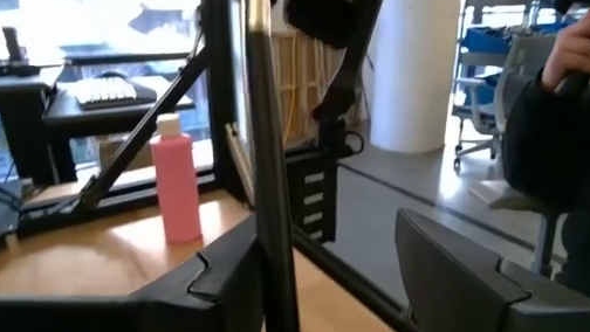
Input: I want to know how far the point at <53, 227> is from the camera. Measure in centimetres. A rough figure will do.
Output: 53 centimetres
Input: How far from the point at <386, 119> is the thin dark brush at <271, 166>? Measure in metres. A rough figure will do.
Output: 3.55 metres
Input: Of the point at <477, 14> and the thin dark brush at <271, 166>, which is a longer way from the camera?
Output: the point at <477, 14>
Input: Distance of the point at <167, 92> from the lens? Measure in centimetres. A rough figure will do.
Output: 57 centimetres
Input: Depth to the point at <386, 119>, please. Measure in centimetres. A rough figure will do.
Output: 350 centimetres
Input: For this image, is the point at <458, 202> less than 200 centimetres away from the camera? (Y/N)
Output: N
